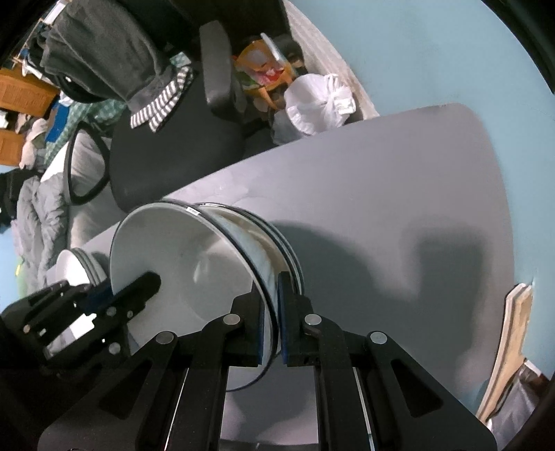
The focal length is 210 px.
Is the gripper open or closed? The gripper looks closed on the rim of a round dish.
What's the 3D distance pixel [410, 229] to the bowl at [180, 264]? 0.190 m or so.
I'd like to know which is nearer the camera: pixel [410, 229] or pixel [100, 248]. That would be pixel [410, 229].
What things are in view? In view are a black gripper, round dishes on a grey table, a black chair, clothes or fabric, a white plastic bag, and a pale blue wall or floor.
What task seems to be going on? The gripper seems to be picking up or stacking round dishes on a table.
